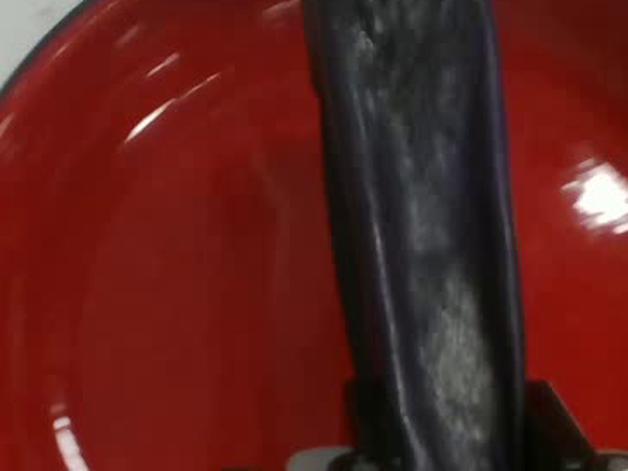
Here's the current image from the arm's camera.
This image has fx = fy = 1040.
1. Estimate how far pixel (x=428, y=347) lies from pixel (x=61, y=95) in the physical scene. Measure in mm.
about 163mm
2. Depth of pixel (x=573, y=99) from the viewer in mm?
about 294mm
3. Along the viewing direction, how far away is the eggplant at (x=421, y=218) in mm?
about 174mm
